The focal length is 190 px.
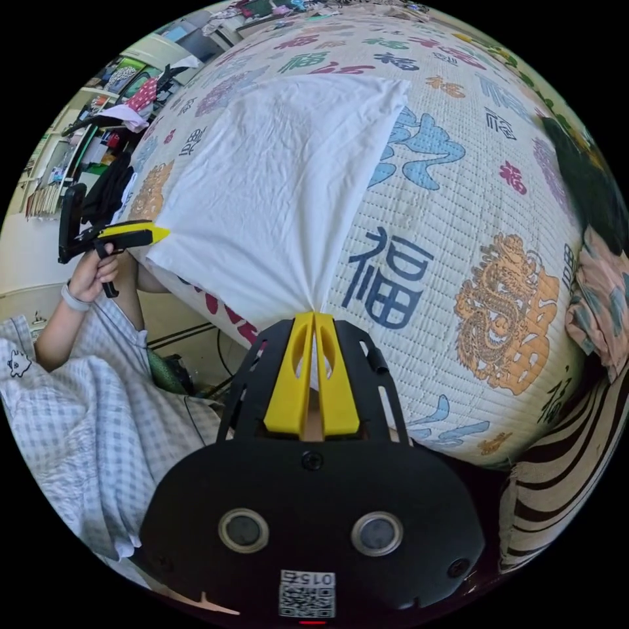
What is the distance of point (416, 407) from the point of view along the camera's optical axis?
170mm

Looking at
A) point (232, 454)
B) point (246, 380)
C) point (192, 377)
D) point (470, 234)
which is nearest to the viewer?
point (232, 454)

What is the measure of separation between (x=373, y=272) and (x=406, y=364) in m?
0.096

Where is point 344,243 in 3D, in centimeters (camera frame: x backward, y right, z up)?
(-17.2, 2.7, 7.5)

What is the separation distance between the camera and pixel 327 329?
105 mm

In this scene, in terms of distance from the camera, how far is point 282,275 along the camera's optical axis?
0.190m

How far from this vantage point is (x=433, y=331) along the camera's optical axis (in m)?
0.160

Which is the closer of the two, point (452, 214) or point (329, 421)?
point (329, 421)

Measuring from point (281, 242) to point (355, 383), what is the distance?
165 millimetres

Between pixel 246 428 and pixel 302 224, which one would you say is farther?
pixel 302 224

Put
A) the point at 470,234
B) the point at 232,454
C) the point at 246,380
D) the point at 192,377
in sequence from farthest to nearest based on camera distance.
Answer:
1. the point at 192,377
2. the point at 470,234
3. the point at 246,380
4. the point at 232,454

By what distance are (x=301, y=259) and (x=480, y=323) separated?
198mm

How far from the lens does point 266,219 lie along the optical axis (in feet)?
0.612

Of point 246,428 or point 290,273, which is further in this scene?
point 290,273

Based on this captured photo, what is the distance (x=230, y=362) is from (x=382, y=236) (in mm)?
911

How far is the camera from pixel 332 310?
7.20 inches

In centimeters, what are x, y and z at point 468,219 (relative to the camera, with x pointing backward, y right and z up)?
(-13.5, 15.8, 10.3)

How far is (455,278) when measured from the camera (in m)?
0.150

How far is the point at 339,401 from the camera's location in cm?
6.7

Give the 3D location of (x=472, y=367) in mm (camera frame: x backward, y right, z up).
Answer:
(-151, 165, -51)

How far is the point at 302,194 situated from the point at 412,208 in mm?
115

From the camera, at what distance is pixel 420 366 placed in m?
0.165

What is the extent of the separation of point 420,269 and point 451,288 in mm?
37
